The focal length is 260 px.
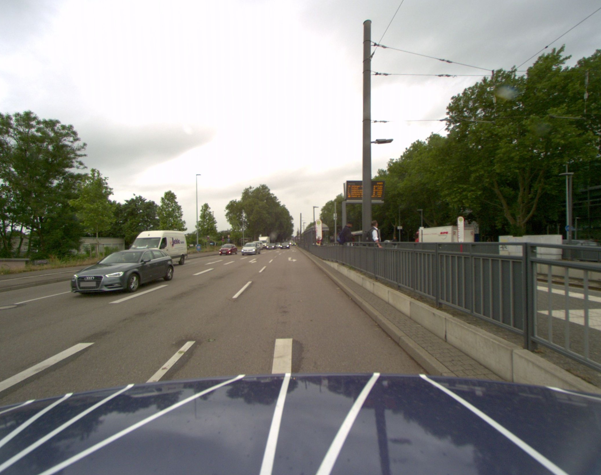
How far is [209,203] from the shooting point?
4618 centimetres

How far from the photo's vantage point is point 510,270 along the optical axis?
567 inches

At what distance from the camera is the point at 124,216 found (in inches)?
2748

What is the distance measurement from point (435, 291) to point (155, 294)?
8386mm

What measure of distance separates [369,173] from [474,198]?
1095 inches

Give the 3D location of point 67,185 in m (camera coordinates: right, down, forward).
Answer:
(-28.53, -6.26, 30.68)

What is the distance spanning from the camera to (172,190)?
34.1 meters

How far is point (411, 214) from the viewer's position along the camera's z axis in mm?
55455

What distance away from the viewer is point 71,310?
6.69m

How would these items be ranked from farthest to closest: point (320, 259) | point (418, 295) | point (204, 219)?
point (204, 219) > point (320, 259) > point (418, 295)

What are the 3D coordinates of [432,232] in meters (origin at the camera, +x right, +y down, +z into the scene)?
(17.78, -0.69, 36.57)

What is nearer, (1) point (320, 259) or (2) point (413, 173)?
(1) point (320, 259)

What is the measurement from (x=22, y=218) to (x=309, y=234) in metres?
30.9

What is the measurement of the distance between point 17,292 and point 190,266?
954 cm

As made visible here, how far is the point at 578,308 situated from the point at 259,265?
16.7 m

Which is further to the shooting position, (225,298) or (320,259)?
(320,259)

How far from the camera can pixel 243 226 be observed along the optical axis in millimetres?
74559

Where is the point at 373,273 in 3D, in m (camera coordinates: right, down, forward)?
(1.85, 0.94, 6.83)

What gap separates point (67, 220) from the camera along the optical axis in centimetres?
2878

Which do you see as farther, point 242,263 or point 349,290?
point 242,263

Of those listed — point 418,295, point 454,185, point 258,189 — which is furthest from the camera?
point 258,189

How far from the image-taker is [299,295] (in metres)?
7.81

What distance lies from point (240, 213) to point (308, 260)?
57.8 meters
